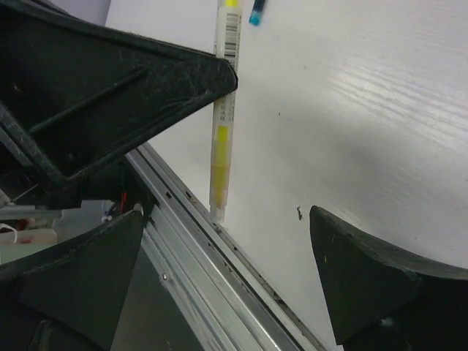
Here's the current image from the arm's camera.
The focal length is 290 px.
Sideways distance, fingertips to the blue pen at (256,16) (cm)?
Something like 2.7 cm to the right.

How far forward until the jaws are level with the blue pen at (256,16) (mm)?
225 mm in the pointing direction.

